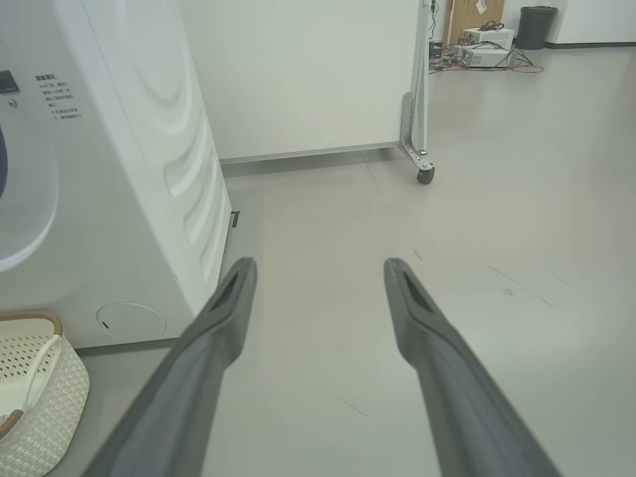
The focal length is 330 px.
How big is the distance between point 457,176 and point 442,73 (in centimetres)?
150.5

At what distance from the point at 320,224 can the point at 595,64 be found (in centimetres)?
264.5

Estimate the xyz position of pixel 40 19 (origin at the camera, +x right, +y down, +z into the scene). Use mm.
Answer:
(-257, -204, 295)

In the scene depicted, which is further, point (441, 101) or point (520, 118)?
point (441, 101)

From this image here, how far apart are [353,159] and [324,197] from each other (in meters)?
0.283

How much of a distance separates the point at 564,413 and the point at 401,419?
9.75 inches

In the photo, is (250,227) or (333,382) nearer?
(333,382)

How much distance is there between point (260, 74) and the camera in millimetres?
936

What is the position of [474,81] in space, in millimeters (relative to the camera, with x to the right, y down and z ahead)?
(944, -955, 2060)

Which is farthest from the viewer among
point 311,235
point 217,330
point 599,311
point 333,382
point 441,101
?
point 441,101

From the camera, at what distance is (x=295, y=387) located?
0.537 metres

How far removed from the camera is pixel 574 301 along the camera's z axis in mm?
653

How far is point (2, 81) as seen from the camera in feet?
1.088

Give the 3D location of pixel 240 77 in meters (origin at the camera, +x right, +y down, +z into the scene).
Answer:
(-0.217, -0.449, 0.935)

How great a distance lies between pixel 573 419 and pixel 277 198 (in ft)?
2.845

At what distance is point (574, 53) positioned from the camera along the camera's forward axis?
2637 mm

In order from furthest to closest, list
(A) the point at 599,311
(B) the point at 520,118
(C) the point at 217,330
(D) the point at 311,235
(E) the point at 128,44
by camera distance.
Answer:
1. (B) the point at 520,118
2. (D) the point at 311,235
3. (A) the point at 599,311
4. (E) the point at 128,44
5. (C) the point at 217,330

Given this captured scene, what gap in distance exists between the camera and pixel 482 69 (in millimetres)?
2319

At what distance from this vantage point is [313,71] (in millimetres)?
953

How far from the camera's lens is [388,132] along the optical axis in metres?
1.099

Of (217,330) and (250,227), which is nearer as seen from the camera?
(217,330)

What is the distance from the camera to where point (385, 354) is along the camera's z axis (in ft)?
1.904

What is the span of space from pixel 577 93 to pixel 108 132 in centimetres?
224.9
